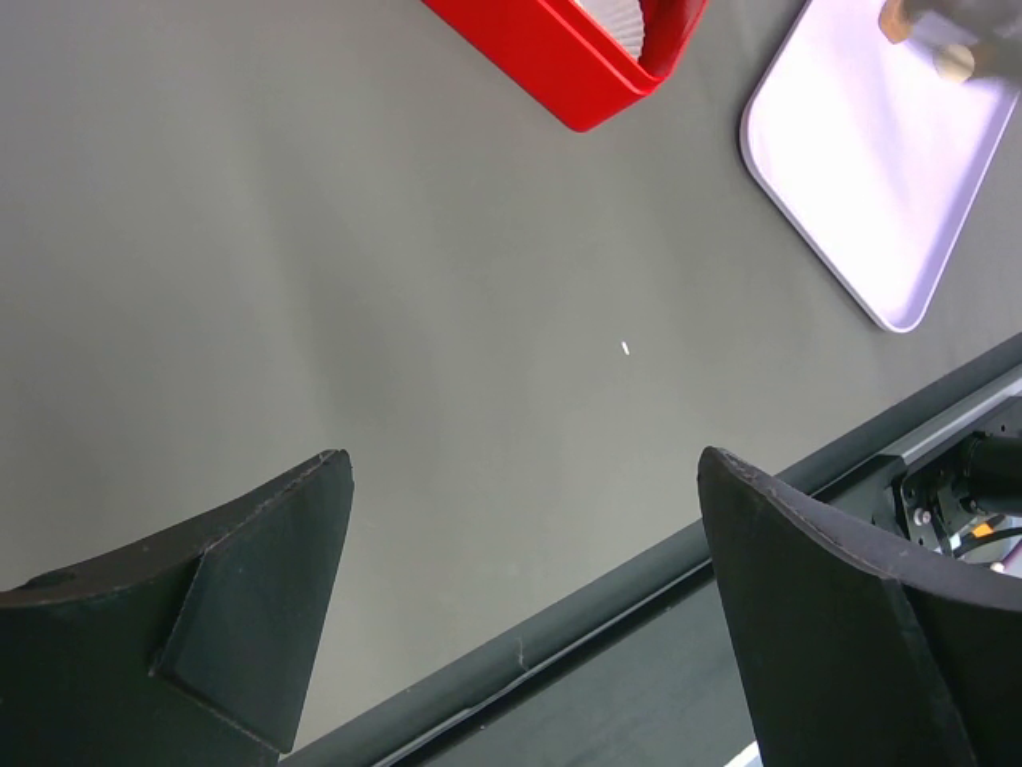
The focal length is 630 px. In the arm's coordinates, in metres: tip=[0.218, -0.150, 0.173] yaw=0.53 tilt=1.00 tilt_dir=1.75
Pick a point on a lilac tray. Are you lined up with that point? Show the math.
Lilac tray: pixel (871, 178)
Where the gripper would land if it went straight down: (367, 437)
Offset right in the picture ≈ 0.365 m
Offset up in the picture ≈ 0.182 m
Picture right, in the arm's axes = (cos(yaw), sin(yaw)) = (cos(0.53), sin(0.53)) = (0.863, 0.506)
Picture up, in the arm's axes = (-sin(yaw), cos(yaw)) = (-0.506, 0.863)
Move = offset right × picture right + offset up × picture up = 0.365 × (0.863, 0.506) + 0.182 × (-0.506, 0.863) = (0.223, 0.342) m
Goal = tip + move = (0.218, -0.150) + (0.223, 0.342) = (0.441, 0.192) m
Length of the move = √(0.223² + 0.342²) = 0.408 m
Lined up (within 0.02 m)? 0.408 ≥ 0.02, so no
